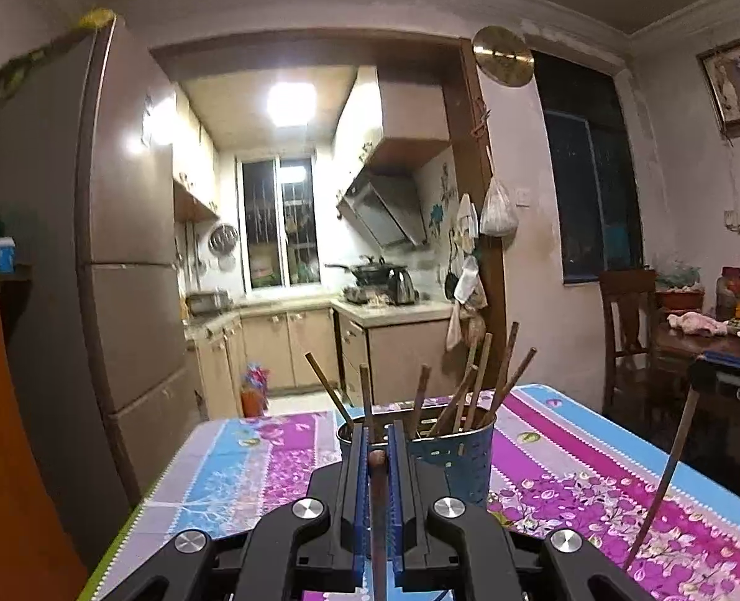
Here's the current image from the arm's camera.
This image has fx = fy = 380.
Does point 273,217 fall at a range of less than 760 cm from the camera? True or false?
True

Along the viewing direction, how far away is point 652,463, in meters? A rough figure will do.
0.40 m

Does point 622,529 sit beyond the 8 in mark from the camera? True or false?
True

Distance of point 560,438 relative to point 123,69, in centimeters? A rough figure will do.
133 cm

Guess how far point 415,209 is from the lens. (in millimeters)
2474 mm

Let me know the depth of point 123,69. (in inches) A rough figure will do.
29 in

